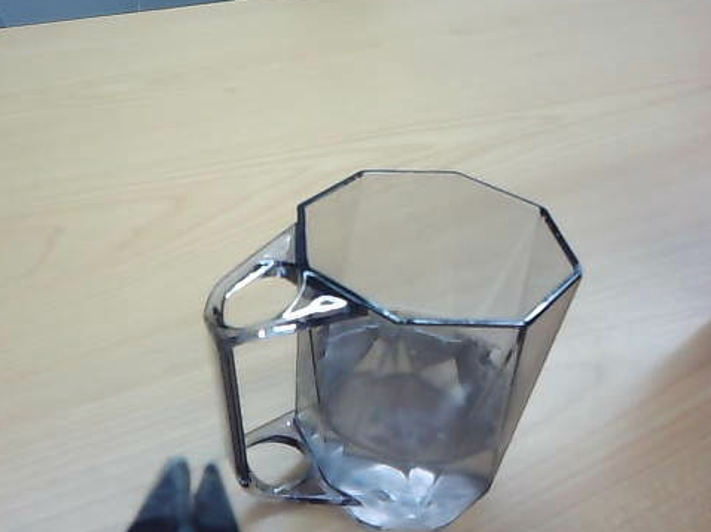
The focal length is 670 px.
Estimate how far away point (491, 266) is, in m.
0.221
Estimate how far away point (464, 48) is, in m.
0.624
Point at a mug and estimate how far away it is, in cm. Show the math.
Pixel: (436, 280)
Edges: (301, 500), (445, 172)
Apparent size = √((445 − 301)² + (500 − 172)²) = 358 px
Real size ≈ 11.8 cm
Depth = focal length × real size ÷ apparent size = 670 × 11.8 ÷ 358 = 22.1 cm
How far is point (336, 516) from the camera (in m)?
0.234
